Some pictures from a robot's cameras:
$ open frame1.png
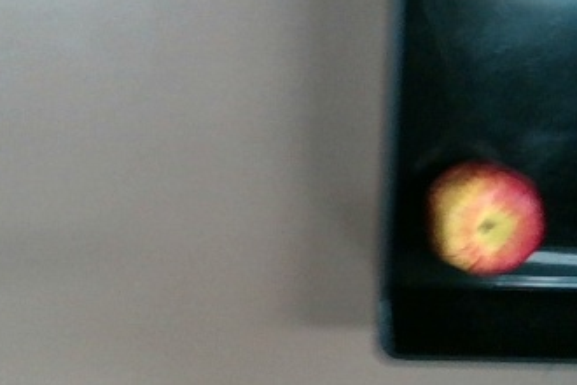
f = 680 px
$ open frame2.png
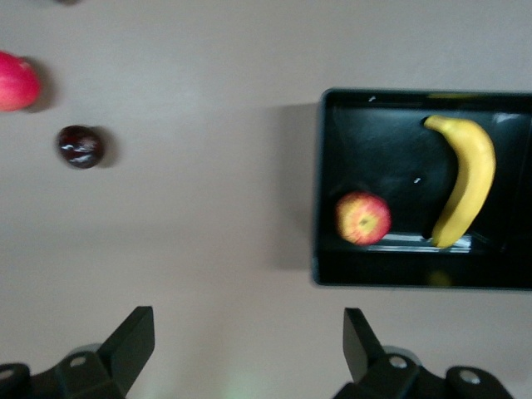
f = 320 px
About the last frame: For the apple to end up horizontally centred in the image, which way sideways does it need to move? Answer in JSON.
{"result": "left"}
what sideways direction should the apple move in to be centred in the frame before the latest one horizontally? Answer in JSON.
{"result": "left"}
